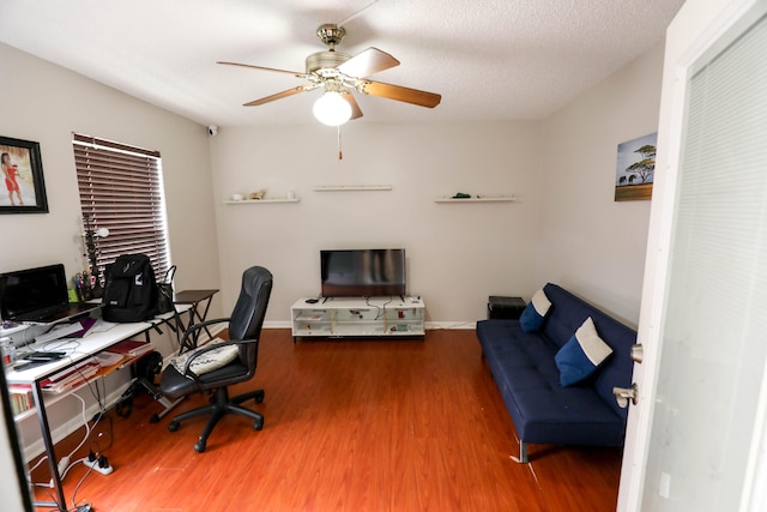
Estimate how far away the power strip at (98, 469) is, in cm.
189.4
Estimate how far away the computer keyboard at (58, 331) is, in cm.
196.8
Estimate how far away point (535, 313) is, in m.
2.90
